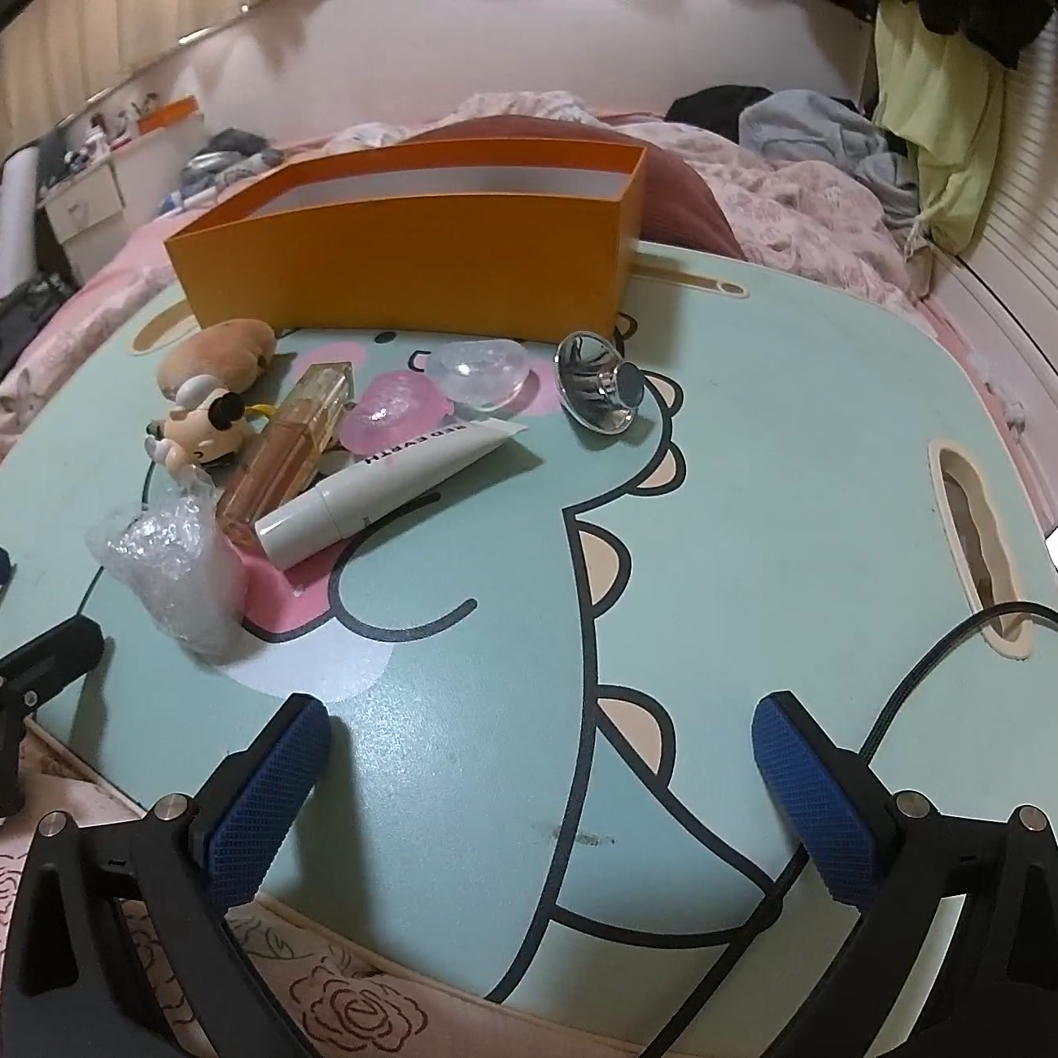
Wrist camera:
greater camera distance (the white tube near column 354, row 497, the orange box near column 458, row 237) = The orange box.
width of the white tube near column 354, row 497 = 1.6 centimetres.
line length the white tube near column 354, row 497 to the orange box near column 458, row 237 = 10.8 centimetres.
